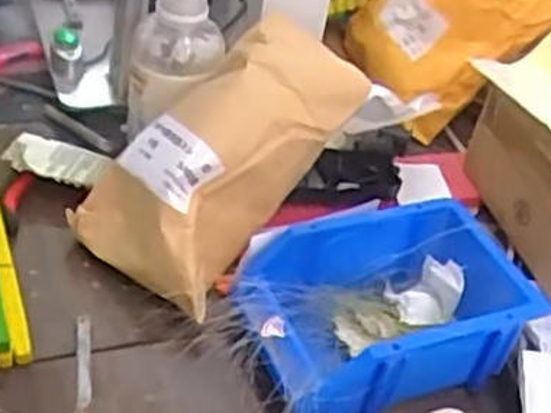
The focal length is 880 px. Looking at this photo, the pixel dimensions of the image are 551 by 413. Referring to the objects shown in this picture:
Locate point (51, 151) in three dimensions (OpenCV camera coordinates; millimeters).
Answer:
(-188, -46, 734)

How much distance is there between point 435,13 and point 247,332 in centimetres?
41.1

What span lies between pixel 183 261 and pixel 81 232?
0.338 feet

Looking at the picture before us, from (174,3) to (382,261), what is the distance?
9.90 inches

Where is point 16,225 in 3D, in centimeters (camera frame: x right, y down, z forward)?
(-19.8, 1.4, 66.7)

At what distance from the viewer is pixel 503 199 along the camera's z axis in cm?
74.4

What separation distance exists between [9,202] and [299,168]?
9.00 inches

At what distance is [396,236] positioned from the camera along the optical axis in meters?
0.640

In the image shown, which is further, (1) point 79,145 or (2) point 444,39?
(2) point 444,39

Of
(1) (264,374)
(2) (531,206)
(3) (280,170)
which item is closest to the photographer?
(1) (264,374)

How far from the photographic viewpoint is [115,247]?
0.630 meters

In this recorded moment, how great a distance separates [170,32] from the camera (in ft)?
2.238

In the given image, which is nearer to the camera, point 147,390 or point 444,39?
point 147,390

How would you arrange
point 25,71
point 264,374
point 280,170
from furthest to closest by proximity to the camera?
point 25,71, point 280,170, point 264,374

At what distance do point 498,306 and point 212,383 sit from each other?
20.2cm

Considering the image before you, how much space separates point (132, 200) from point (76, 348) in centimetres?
11.2

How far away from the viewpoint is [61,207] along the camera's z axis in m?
0.683

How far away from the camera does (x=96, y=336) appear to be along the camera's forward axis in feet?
2.000

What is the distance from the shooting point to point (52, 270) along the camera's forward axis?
25.52 inches

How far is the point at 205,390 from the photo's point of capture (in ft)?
1.907

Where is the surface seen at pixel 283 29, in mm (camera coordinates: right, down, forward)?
(6, -135, 672)

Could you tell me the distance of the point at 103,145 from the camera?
76.0cm

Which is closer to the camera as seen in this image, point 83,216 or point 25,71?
point 83,216
